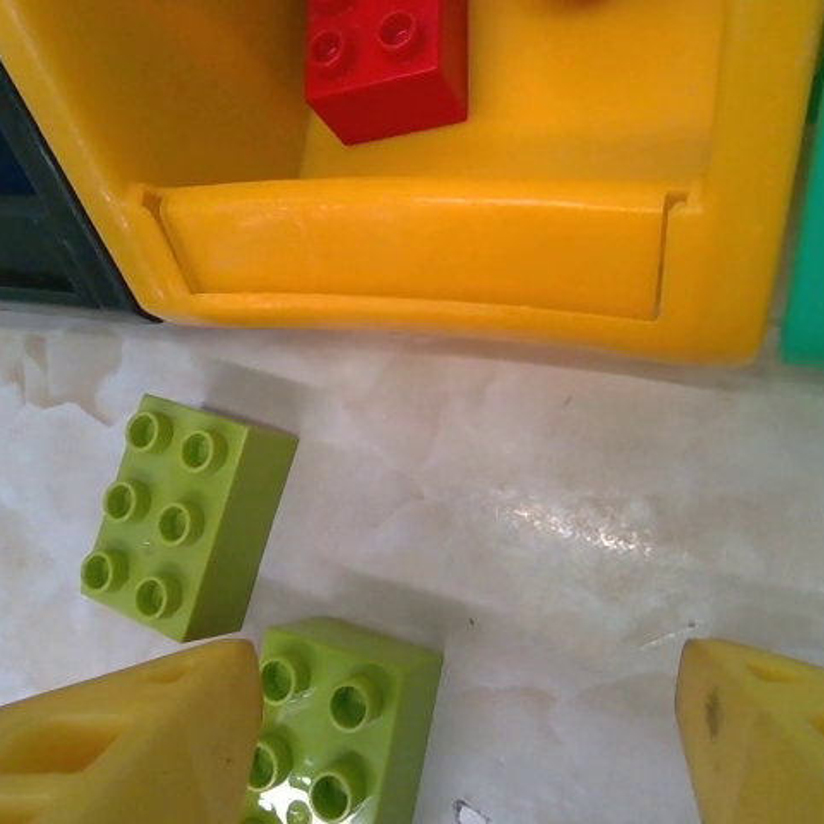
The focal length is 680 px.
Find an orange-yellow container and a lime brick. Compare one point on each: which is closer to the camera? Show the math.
Orange-yellow container: pixel (605, 205), depth ≈ 9.7 cm
Lime brick: pixel (193, 498), depth ≈ 14.6 cm
Depths: 9.7 < 14.6
Answer: orange-yellow container
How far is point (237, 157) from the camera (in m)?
0.146
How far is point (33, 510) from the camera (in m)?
0.187
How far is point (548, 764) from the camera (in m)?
0.130
